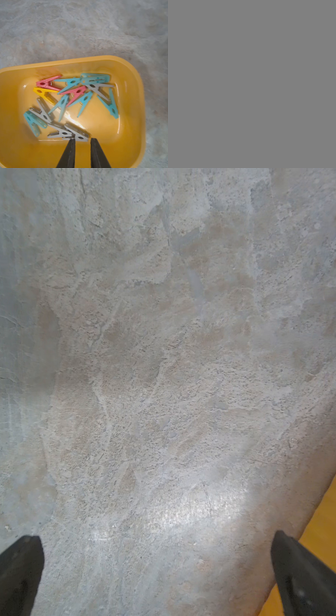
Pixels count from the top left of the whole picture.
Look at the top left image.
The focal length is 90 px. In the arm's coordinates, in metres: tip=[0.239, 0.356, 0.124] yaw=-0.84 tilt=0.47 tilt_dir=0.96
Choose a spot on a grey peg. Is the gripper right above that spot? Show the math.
Grey peg: at (76, 133)
Going straight down, the gripper lands at: (89, 112)
Error right in the image ≈ -0.027 m
Error up in the image ≈ -0.038 m
Image right, in the arm's axes = (cos(yaw), sin(yaw)) = (cos(-0.84), sin(-0.84)) = (0.667, -0.745)
Image up, in the arm's axes = (-sin(yaw), cos(yaw)) = (0.745, 0.667)
Move = error right * image right + error up * image up = -0.027 * (0.667, -0.745) + (-0.038) * (0.745, 0.667) = (-0.046, -0.005) m
New position = tip + move = (0.239, 0.356) + (-0.046, -0.005) = (0.193, 0.351) m
Distance to move = sqrt((-0.046)^2 + (-0.005)^2) = 0.046 m
Lined up (within 0.02 m)? 0.046 >= 0.02, so no
